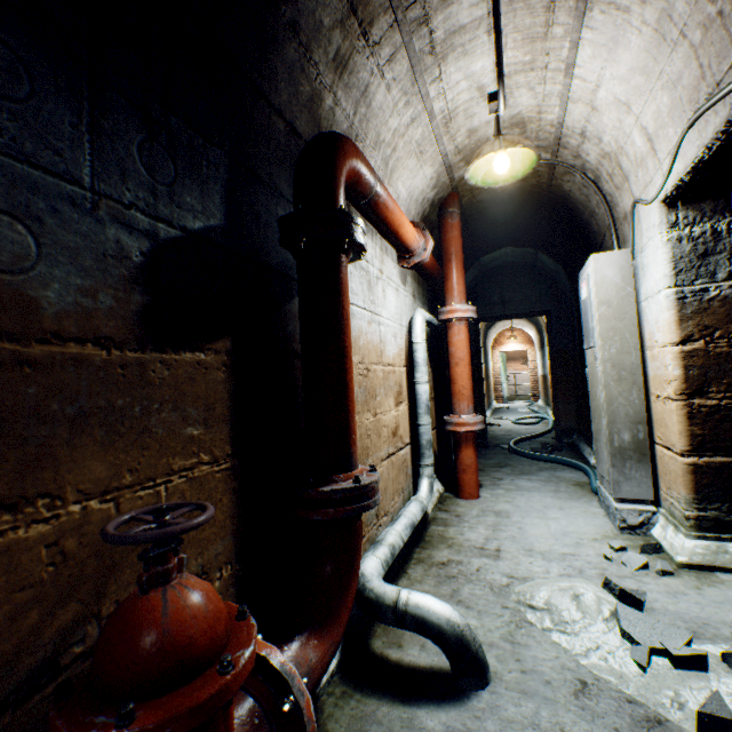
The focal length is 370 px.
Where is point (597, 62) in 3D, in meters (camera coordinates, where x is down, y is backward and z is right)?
(-1.71, -2.06, 1.31)

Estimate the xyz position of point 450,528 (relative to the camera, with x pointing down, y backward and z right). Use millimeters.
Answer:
(1239, -2783, 639)

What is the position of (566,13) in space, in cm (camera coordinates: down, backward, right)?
(-183, -189, 104)

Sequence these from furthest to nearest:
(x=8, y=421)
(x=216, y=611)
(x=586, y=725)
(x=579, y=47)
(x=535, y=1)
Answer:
(x=579, y=47), (x=535, y=1), (x=586, y=725), (x=216, y=611), (x=8, y=421)

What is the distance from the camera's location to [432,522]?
2936 millimetres

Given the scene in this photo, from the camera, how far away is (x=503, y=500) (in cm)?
335

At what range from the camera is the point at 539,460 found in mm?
4758

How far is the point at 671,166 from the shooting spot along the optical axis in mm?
1928

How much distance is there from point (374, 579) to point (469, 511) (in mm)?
1754

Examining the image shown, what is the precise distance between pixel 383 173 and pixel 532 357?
13.6 metres

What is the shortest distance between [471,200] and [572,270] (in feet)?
6.33

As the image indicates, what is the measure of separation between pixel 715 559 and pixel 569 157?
2951 millimetres

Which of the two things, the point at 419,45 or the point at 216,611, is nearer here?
the point at 216,611

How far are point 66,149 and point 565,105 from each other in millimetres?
2918

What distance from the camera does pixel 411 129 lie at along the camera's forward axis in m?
2.52

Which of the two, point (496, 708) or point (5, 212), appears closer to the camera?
point (5, 212)

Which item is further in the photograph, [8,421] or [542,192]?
[542,192]

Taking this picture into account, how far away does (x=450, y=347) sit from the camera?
11.6 ft

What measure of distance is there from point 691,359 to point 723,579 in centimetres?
118

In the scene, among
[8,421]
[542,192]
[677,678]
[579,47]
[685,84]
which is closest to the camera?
[8,421]

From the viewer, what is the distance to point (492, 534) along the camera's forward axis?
2641 millimetres

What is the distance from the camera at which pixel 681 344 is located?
2.16 m

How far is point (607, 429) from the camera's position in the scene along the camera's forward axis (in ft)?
8.61
